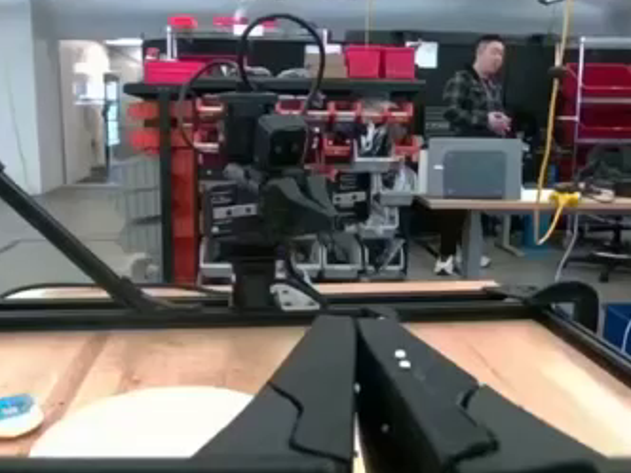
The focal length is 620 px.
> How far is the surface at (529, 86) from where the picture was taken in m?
4.40 m.
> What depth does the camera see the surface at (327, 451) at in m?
0.06 m.
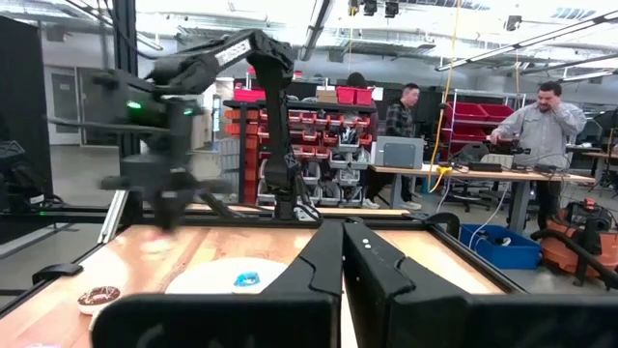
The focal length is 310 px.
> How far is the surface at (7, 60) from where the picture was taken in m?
1.98 m.
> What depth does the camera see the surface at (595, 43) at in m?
4.42 m.
